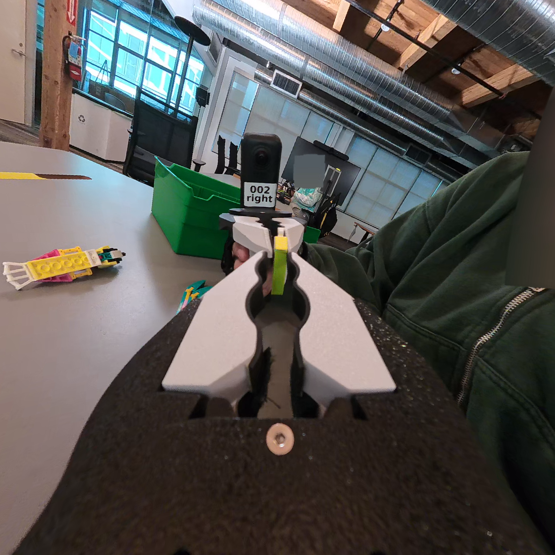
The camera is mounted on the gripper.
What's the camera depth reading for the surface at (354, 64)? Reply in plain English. The z-distance from the camera to the surface at (354, 64) is 3.72 m.
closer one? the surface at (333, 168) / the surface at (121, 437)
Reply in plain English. Of the surface at (333, 168) and the surface at (121, 437), the shallower in depth is the surface at (121, 437).
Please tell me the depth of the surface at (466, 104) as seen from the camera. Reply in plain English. From the viewpoint of this photo, the surface at (466, 104) is 3.82 m away.
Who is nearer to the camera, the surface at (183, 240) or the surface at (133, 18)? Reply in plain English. Out of the surface at (183, 240) and the surface at (133, 18), closest to the camera is the surface at (183, 240).
